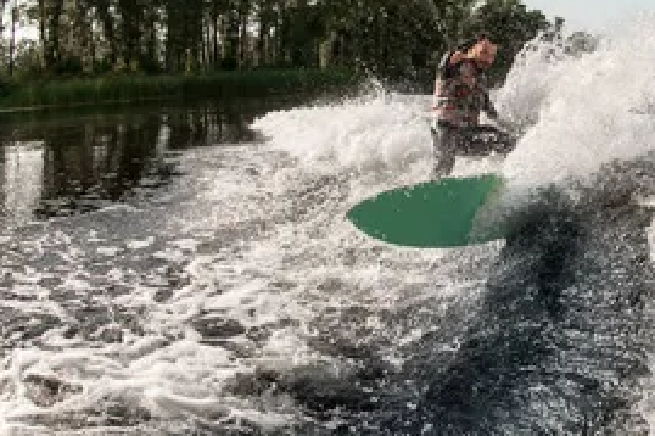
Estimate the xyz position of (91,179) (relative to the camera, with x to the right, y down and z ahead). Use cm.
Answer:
(-397, -74, 1325)

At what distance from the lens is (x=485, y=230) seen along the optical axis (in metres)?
7.36

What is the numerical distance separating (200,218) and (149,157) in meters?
6.73

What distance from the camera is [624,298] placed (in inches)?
209

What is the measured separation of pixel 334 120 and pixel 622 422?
1193 centimetres

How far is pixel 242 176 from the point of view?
1259 centimetres

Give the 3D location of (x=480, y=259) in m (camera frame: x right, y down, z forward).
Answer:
(1.54, 0.42, 6.83)

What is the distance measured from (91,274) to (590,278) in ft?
16.3

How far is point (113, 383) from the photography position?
515 cm

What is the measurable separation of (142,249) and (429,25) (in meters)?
62.8

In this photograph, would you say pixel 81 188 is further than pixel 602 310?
Yes

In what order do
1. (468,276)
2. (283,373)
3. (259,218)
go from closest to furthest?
(283,373), (468,276), (259,218)

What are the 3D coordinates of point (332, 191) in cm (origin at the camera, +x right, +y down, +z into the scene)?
(12, -41, 1044)

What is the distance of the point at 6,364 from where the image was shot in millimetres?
5629

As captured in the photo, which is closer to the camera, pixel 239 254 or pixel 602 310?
pixel 602 310

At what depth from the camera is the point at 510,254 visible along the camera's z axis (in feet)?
22.2

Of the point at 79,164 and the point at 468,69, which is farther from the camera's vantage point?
the point at 79,164

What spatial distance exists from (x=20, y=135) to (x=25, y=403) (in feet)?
59.8

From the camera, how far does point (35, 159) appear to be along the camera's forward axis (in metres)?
16.2

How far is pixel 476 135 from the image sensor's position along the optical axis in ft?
31.3

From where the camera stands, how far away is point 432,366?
4.95m

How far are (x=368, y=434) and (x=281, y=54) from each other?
176ft

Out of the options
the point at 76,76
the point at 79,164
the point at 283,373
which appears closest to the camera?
the point at 283,373
